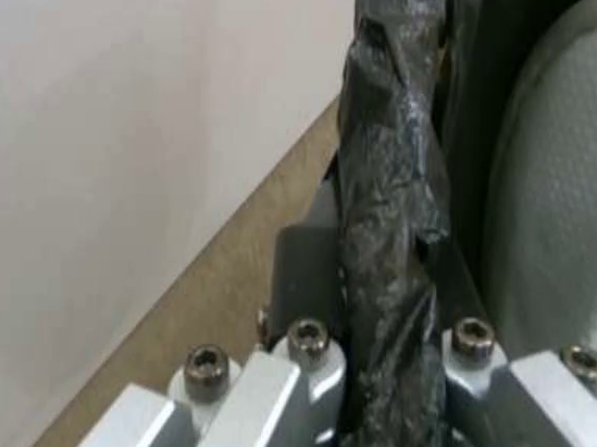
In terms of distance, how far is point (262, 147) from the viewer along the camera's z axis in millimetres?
625

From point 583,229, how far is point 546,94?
0.035 meters

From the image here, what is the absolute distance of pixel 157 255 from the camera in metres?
0.527

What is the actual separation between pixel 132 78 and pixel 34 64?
0.275ft

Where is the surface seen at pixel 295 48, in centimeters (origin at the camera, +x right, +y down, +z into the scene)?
(-0.3, -14.9, 57.7)

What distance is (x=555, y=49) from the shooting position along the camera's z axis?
161 mm

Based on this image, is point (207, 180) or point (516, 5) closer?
point (516, 5)

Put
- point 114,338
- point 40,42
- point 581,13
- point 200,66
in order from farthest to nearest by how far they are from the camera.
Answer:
point 114,338 → point 200,66 → point 40,42 → point 581,13

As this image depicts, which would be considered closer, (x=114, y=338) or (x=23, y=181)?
(x=23, y=181)

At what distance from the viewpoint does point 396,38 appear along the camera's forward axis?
0.112 meters

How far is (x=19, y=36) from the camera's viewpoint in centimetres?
27.3

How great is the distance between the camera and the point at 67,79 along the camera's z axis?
0.318m

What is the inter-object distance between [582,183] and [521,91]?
1.27 inches

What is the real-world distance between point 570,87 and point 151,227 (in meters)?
0.406

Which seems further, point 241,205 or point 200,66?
point 241,205

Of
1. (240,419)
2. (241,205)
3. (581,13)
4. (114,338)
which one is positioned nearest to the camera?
(240,419)

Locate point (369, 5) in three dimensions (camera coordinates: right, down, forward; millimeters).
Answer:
(16, -38, 118)

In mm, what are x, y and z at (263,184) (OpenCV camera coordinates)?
(-46, -39, 669)

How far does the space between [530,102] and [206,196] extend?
1.404 feet

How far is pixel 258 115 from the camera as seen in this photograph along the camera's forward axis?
1.872 ft

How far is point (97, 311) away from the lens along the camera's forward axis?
477 mm

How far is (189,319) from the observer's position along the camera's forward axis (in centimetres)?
57.0

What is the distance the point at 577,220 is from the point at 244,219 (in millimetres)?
510
